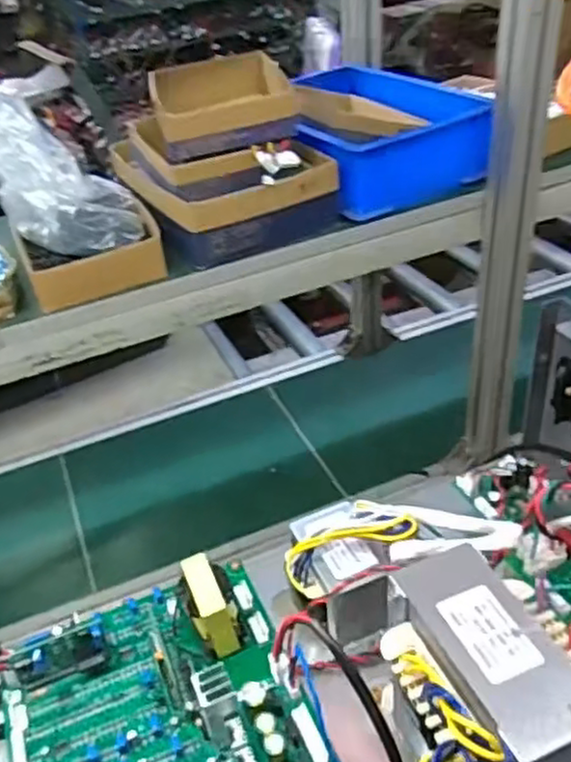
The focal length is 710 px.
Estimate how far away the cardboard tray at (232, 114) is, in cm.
75.6
